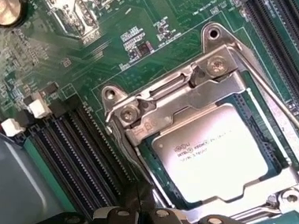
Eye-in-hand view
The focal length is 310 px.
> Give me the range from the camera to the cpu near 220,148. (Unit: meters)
0.143 m.
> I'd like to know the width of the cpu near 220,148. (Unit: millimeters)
43 mm.
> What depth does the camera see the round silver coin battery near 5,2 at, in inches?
6.1 in.
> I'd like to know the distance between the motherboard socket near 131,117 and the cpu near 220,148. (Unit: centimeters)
4.4 cm.
